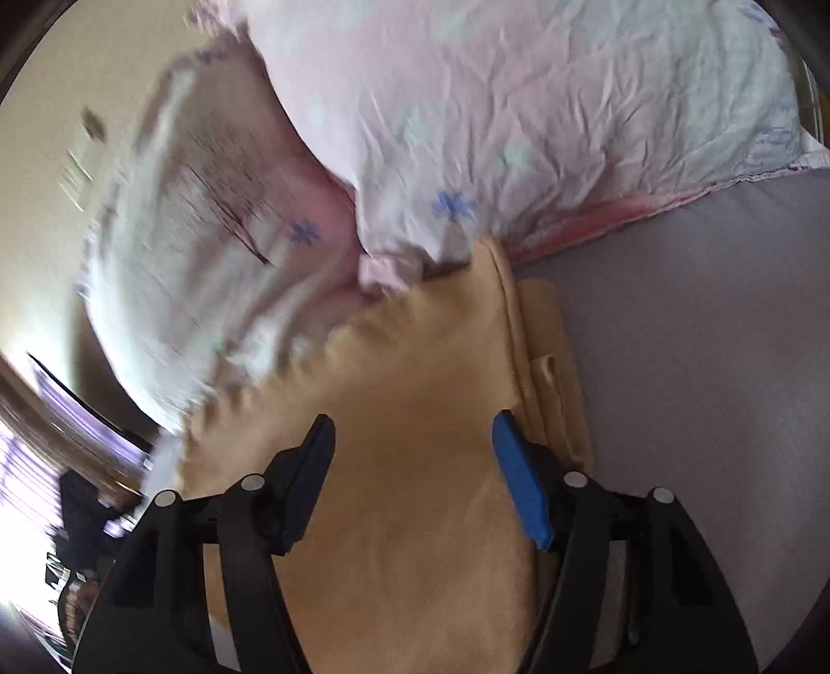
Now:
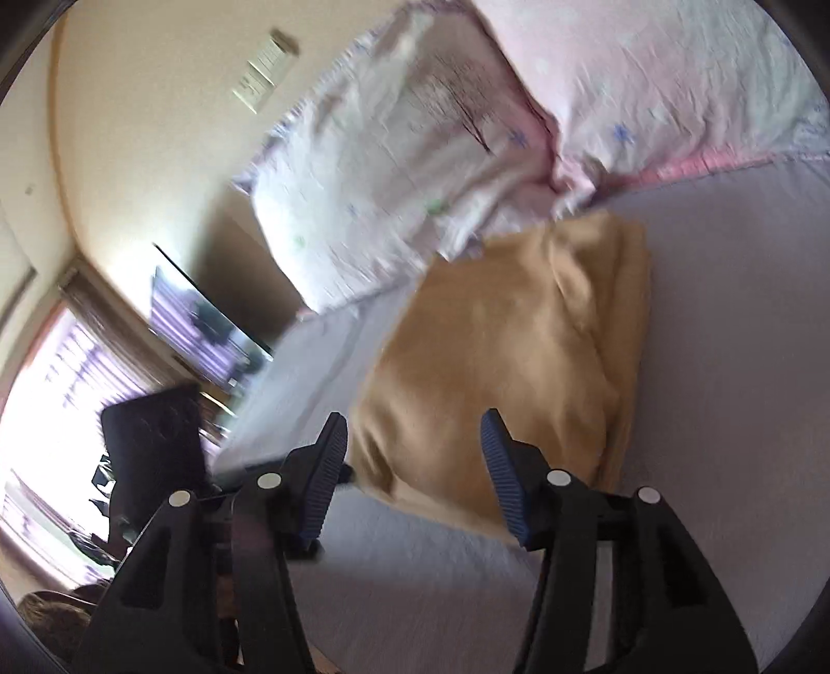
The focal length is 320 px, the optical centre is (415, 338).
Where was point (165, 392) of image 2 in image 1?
moved
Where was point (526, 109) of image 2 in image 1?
[313, 185]
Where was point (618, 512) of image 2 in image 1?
on the gripper
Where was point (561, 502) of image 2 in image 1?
on the gripper
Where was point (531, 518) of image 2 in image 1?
on the gripper
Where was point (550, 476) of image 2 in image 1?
on the gripper
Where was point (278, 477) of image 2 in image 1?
on the gripper
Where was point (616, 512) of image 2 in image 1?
on the gripper
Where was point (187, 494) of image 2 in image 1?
on the gripper
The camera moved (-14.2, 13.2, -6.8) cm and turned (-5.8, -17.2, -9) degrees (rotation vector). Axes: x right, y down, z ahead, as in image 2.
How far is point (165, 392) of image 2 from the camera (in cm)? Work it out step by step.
In image 1: it moved, so can't triangulate
Estimated depth ≈ 16.6 cm
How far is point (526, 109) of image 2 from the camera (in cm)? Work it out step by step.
In image 1: (313, 185)
Lens distortion: too large to triangulate
Estimated depth ≈ 33.5 cm
